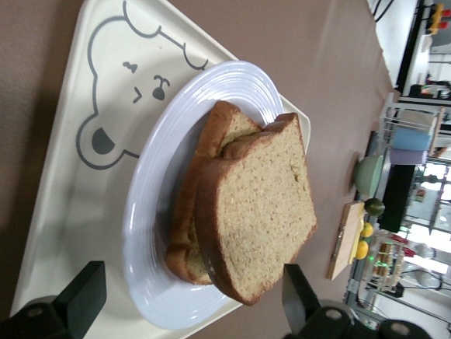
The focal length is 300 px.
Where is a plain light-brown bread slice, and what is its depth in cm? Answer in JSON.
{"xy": [254, 211], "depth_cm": 20.8}
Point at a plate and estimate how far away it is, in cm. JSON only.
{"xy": [174, 304], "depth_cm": 23.2}
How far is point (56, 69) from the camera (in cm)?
15.7
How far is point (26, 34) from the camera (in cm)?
14.2
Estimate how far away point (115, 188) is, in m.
0.201
